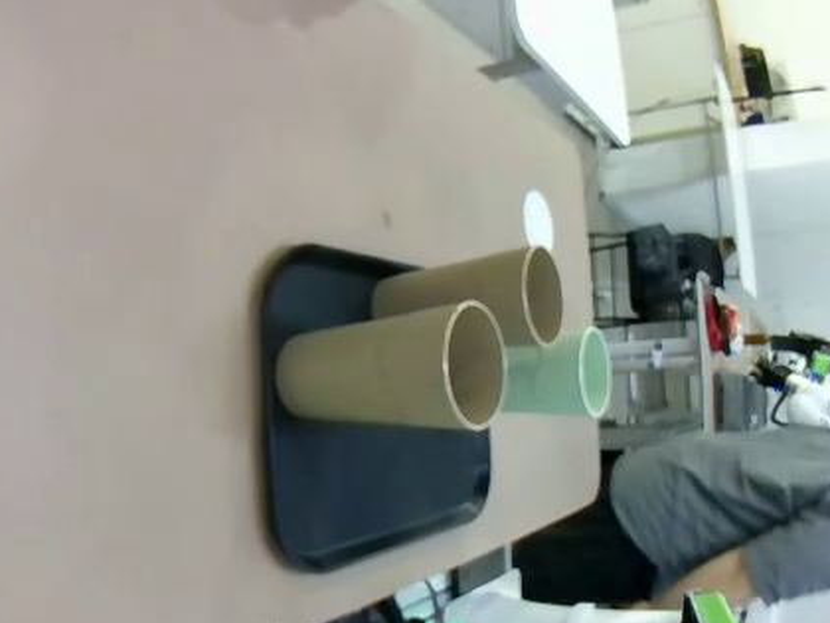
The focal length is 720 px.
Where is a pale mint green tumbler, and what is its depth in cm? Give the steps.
Location: (564, 374)
Opposite edges: (556, 414), (560, 337)
Apparent span = √((560 − 556)² + (414 − 337)²) = 77 px
True span ≈ 7.6 cm
Distance from the camera = focal length × true span ÷ apparent span = 720 × 7.6 ÷ 77 = 71.1 cm
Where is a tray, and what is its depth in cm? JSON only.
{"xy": [358, 491], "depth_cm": 61.2}
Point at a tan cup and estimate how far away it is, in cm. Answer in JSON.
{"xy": [423, 368], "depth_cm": 45.4}
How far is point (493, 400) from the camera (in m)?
0.504
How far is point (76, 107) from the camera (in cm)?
37.8
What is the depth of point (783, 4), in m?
3.860
